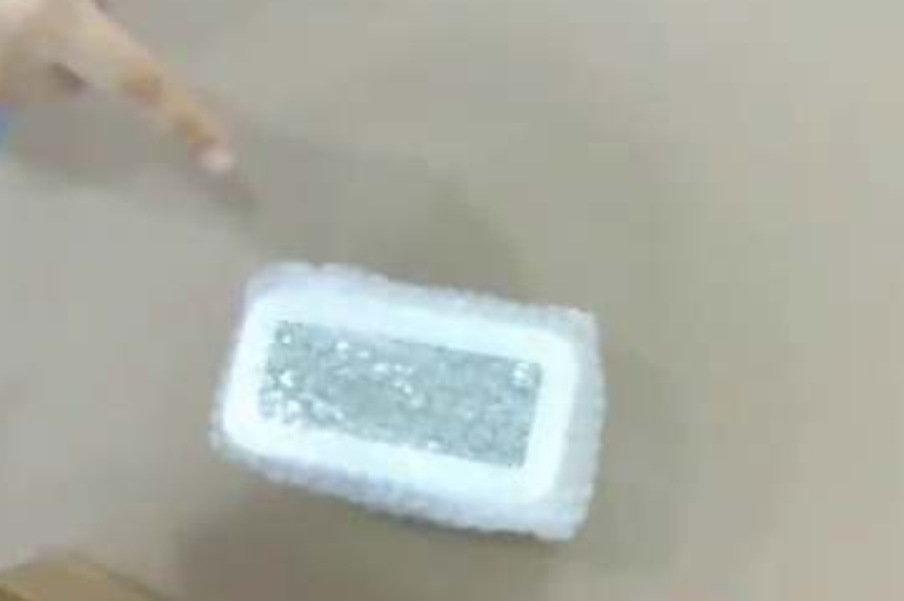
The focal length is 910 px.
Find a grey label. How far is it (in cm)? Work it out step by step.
Pixel: (406, 386)
Endpoints: (264, 369), (531, 416)
Span in pixels = √((531 - 264)² + (416 - 369)²) = 271 px
Actual span ≈ 10.6 cm
Depth = focal length × actual span / span in pixels = 910 × 10.6 / 271 = 35.6 cm
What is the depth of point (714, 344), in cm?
40.3
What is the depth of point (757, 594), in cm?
39.7
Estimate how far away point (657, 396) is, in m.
0.403
